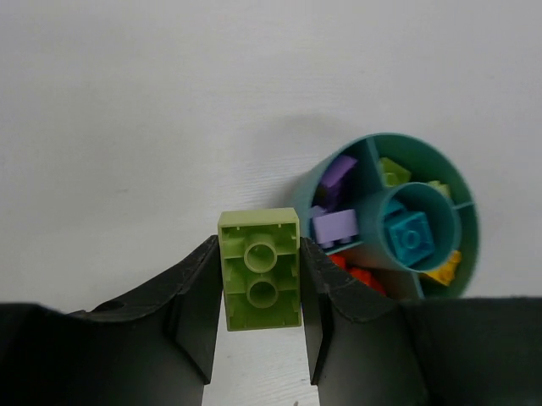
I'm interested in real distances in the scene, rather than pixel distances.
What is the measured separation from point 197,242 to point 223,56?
0.18 meters

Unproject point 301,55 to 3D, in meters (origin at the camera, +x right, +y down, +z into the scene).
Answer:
(0.030, -0.160, 0.346)

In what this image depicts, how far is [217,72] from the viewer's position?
1.061 ft

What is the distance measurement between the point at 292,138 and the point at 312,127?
2.5 centimetres

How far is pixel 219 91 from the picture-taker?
0.32m

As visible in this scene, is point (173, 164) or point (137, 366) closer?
point (137, 366)

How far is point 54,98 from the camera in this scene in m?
0.29

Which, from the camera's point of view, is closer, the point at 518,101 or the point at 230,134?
the point at 230,134

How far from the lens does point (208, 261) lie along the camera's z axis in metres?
0.11

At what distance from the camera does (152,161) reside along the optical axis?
0.985ft

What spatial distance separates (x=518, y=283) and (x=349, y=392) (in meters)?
0.42

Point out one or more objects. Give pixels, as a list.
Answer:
- dish (306, 182)

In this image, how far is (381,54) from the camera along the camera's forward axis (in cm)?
36.9

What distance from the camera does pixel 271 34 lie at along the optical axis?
34.1 centimetres

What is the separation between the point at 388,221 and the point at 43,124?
298 millimetres

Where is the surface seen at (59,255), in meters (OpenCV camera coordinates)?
(-0.179, 0.040, 0.275)

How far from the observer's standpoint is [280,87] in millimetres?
337

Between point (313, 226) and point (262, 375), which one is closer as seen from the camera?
point (313, 226)
